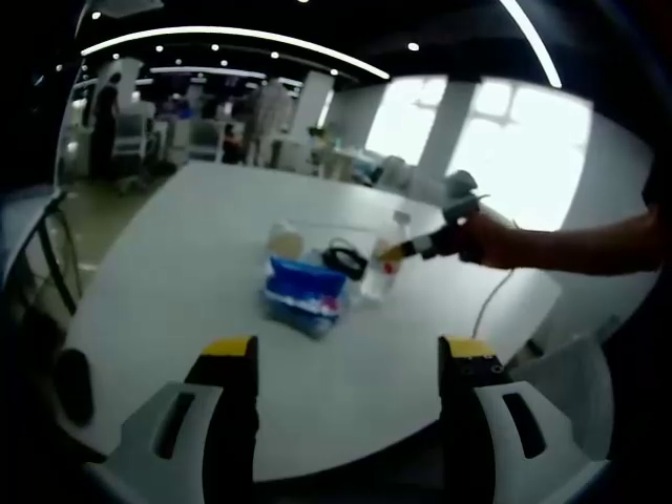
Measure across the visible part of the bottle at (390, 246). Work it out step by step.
True size ≈ 16.7 cm
Edges: (373, 299), (402, 212)
Apparent size = √((402 - 373)² + (299 - 212)²) = 92 px
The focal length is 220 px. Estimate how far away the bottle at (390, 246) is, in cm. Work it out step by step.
Distance = focal length · true size / apparent size = 220 · 16.7 / 92 = 39.9 cm
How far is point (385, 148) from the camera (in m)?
3.940
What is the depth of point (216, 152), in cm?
199.6
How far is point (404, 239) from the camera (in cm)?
35.6
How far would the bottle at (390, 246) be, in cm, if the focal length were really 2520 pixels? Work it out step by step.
Distance = focal length · true size / apparent size = 2520 · 16.7 / 92 = 457.4 cm
